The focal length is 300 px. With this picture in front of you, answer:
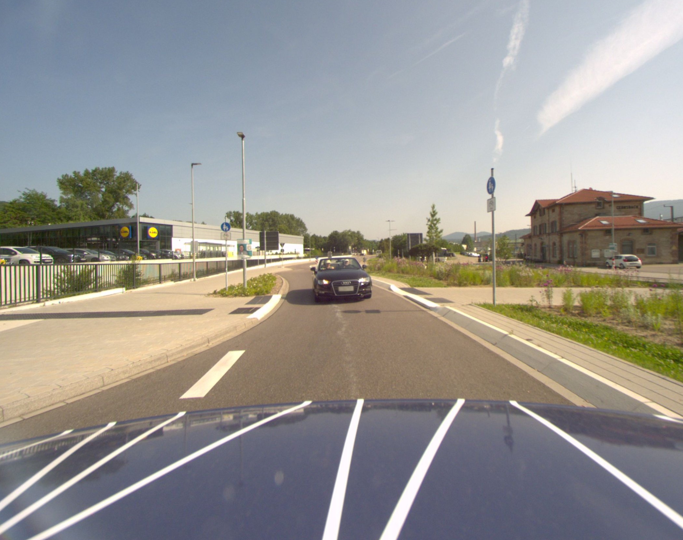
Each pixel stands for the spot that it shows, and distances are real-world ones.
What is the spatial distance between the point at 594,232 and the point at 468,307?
1473 inches

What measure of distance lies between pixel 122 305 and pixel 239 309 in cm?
481

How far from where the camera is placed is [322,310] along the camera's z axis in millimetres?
8536

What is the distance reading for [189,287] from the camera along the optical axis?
17332mm

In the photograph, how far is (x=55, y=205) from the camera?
78.8m

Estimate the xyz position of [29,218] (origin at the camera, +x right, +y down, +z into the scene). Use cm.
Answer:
(-7347, -1252, 7503)

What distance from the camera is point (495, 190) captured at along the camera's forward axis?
6326 millimetres

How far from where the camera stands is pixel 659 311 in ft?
17.7

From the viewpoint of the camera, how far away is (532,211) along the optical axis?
48.6 meters

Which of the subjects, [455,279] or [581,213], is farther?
[581,213]

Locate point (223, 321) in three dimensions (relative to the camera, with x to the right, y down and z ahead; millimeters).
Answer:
(-2829, 1221, 7533)

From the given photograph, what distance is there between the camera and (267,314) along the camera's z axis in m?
8.23

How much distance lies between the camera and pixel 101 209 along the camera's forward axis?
81.8 metres

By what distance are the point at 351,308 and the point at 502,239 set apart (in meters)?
19.0

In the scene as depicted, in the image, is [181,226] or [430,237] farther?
[181,226]

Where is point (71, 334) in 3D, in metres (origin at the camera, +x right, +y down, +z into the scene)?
(-5.54, 1.30, 6.65)

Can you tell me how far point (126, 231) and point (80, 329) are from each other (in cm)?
5183

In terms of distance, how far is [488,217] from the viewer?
21.9ft

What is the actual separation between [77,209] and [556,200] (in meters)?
105

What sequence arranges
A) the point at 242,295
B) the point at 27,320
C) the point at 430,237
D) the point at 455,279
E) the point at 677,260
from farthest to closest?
the point at 677,260 → the point at 430,237 → the point at 455,279 → the point at 242,295 → the point at 27,320

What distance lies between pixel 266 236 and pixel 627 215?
158ft

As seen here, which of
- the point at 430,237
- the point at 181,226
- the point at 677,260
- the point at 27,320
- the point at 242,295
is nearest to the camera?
the point at 27,320
